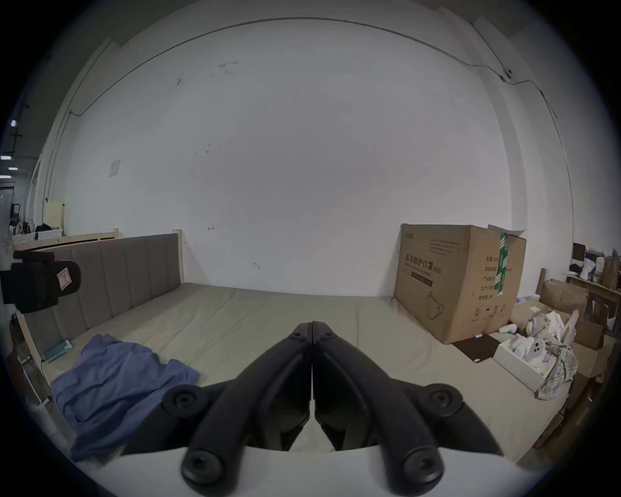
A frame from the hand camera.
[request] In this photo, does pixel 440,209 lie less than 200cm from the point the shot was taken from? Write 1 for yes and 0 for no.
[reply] 1
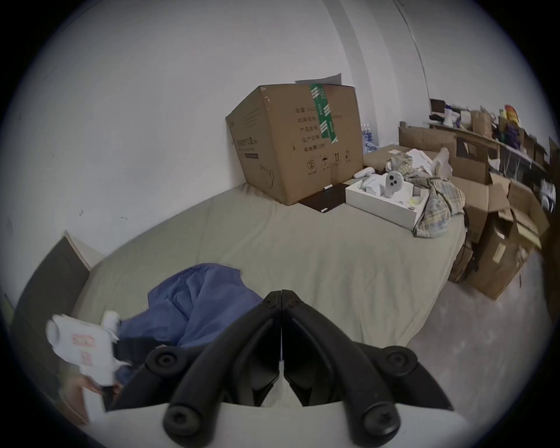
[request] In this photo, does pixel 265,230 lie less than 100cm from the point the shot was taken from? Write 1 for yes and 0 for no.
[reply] 1
